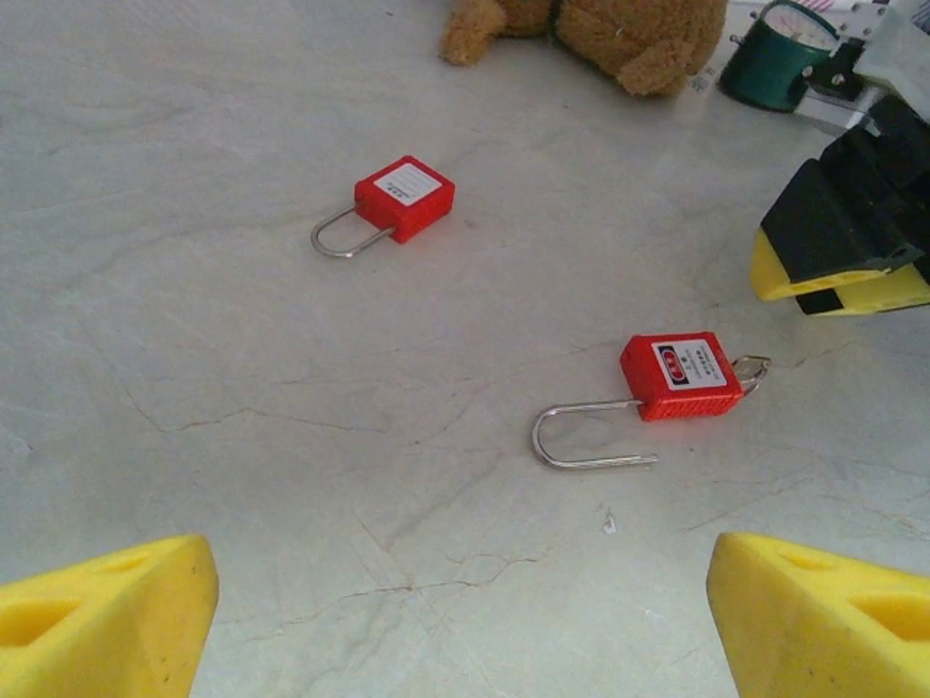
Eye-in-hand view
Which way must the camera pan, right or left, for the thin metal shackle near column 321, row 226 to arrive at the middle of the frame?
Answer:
Left
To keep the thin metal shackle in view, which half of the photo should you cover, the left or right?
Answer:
Right
